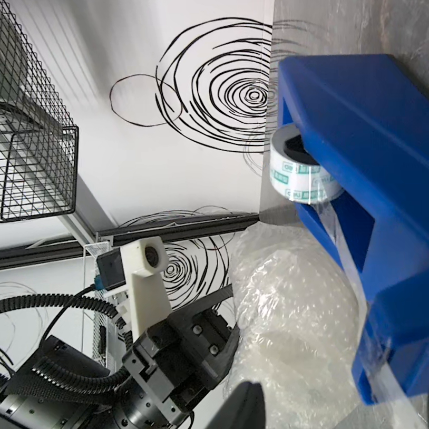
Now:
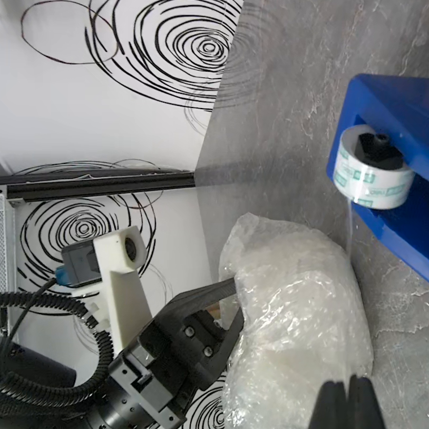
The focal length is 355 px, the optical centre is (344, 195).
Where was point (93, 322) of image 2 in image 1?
[121, 323]
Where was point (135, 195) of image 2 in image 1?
[212, 238]
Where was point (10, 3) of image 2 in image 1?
[101, 84]
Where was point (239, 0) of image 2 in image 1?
[269, 48]
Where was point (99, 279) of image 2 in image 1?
[124, 282]
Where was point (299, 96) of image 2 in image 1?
hidden
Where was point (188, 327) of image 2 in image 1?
[196, 325]
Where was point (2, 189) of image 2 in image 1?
[110, 239]
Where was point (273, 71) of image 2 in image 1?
hidden
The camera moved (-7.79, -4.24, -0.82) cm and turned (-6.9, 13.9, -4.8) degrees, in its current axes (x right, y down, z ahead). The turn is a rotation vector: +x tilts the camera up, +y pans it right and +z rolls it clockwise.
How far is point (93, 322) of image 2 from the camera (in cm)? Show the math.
Same point in image 1: (121, 323)
Lens distortion: small, but non-square pixels can throw off triangulation
Estimated depth ≈ 27.8 cm
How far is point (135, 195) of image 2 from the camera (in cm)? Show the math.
Same point in image 1: (212, 238)
Lens distortion: small
With the camera's turn undone = (212, 238) rotated by (6.9, -13.9, 4.8) degrees = (101, 181)
Disparity in x = 101 - 135 = -34 px
Pixels from centre = 101 - 344 = -243 px
Depth = (focal length × move right - pixels from centre × move ahead) / disparity = (355 × (-7.79) - (-243) × (-0.82)) / (-34) = (-2765.45 - 199.26) / (-34) = -2964.71 / (-34) = 87.2 cm
